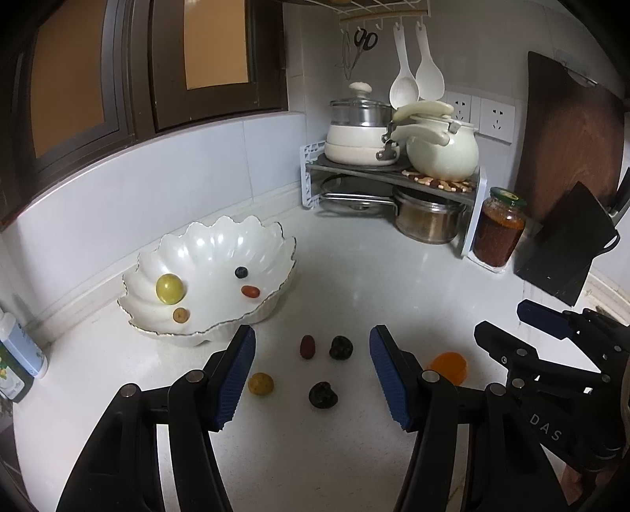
Calculate the distance from the counter at (354, 276) to the scalloped white bowl at (221, 236). No need to be exact. Spell it out.
twenty-six centimetres
Which of these is closer to the viewer: the scalloped white bowl at (221, 236) or the spot at (205, 394)?
the spot at (205, 394)
So which is further, the spot at (410, 338) or the counter at (354, 276)?
the counter at (354, 276)
At what distance from the camera does the spot at (386, 305) appear? No need to be exact. Spell it out.
thirty-four centimetres
The spot at (214, 345) — depth? No need to be exact. Spell it out.
twenty-nine centimetres
So how far away from us is the spot at (351, 134) in this picture? No need to be exact. Spell it out.
forty-three centimetres
